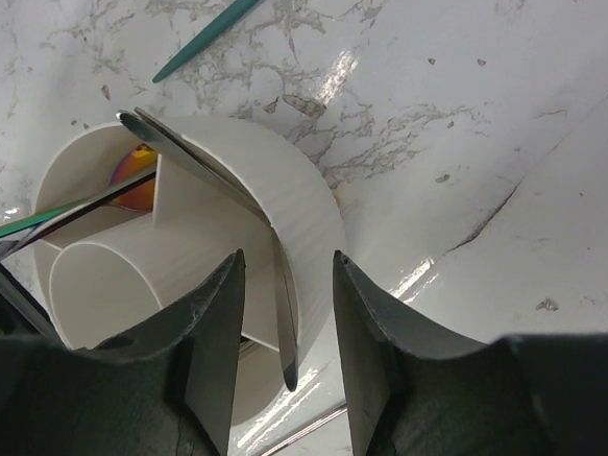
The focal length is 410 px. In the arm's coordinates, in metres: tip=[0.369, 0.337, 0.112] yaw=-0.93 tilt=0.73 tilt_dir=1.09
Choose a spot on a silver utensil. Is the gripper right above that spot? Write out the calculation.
Silver utensil: at (156, 135)
Spot straight below the gripper: (299, 253)
Gap right in the picture ~ -0.054 m
Gap up in the picture ~ 0.045 m
Picture right, in the arm's axes = (cos(yaw), sin(yaw)) = (cos(-0.93), sin(-0.93)) = (0.598, -0.802)
Picture up, in the arm's axes = (-sin(yaw), cos(yaw)) = (0.802, 0.598)
Move = gap right * picture right + gap up * picture up = -0.054 * (0.598, -0.802) + 0.045 * (0.802, 0.598) = (0.004, 0.070) m
Goal = tip + move = (0.369, 0.337) + (0.004, 0.070) = (0.373, 0.407) m
Length of the move = sqrt(0.004**2 + 0.070**2) = 0.070 m
Lined up (within 0.02 m)? 0.070 >= 0.02, so no
